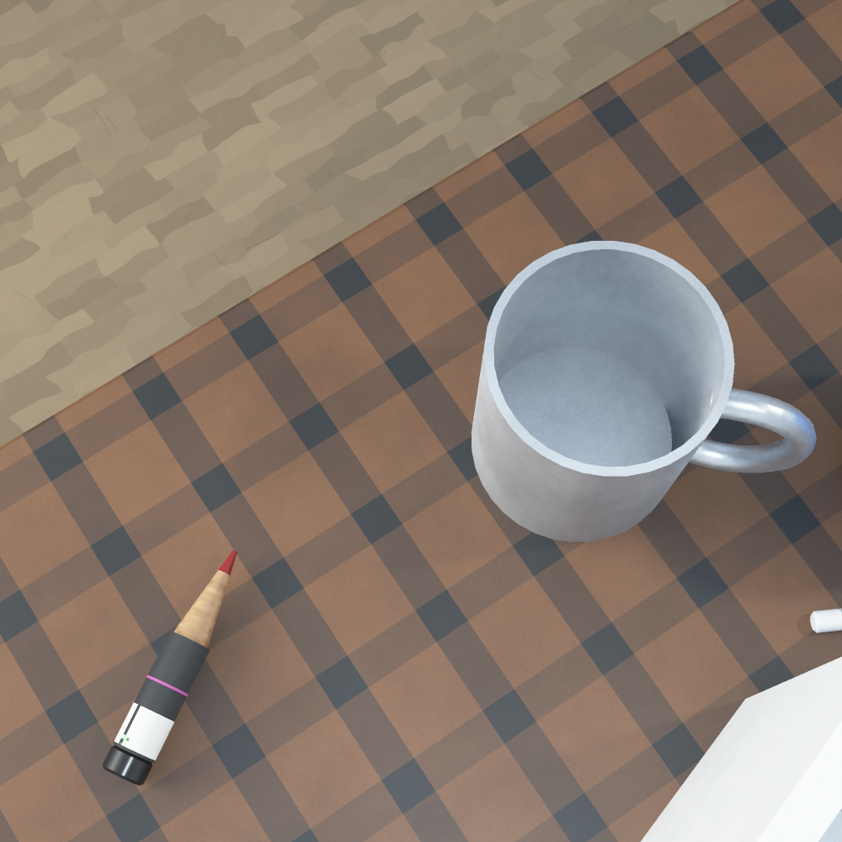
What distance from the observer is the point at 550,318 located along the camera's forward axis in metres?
0.496

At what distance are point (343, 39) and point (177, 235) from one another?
0.915 ft

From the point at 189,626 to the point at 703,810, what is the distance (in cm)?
18.7

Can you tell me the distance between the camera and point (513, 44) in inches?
57.92

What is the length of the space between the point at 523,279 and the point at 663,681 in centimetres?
15.9

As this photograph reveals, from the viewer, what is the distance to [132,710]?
48.1 cm

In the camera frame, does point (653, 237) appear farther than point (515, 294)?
Yes

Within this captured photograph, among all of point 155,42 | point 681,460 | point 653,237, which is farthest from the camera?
point 155,42

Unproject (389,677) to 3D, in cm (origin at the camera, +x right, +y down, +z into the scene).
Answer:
(-1.1, 9.2, 49.8)

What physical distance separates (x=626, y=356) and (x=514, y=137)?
0.106 metres

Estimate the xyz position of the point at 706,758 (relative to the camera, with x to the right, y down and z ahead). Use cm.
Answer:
(9.9, 11.6, 48.0)

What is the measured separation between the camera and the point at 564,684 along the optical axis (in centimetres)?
49.7

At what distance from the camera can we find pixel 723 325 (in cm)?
43.6

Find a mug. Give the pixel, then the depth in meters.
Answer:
[611,392], 0.525 meters

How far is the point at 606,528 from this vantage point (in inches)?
19.47

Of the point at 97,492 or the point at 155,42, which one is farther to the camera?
the point at 155,42

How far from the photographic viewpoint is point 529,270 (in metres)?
0.441

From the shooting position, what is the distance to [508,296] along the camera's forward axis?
17.26 inches
